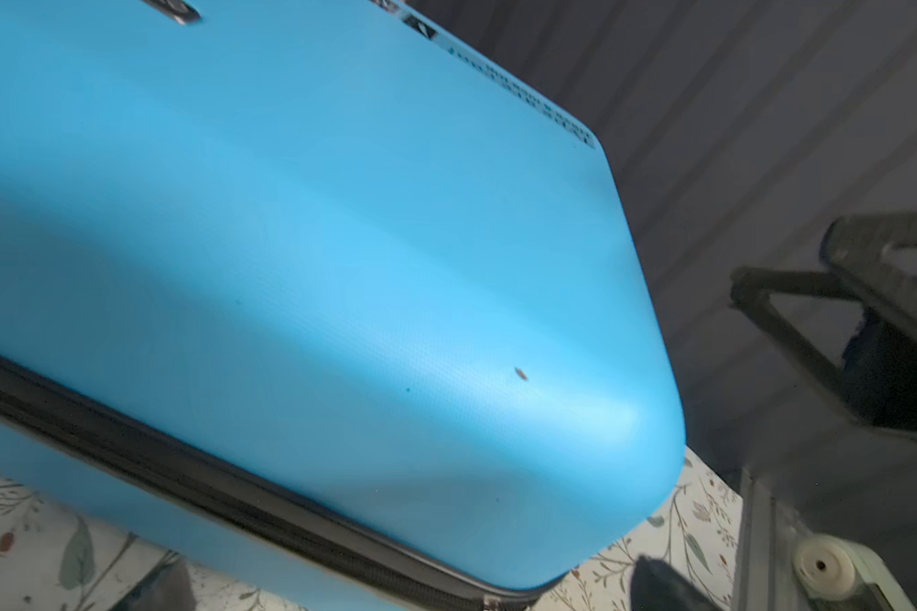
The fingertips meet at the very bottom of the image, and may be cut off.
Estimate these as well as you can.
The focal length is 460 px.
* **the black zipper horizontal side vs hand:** left
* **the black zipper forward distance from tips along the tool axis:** 0.049m
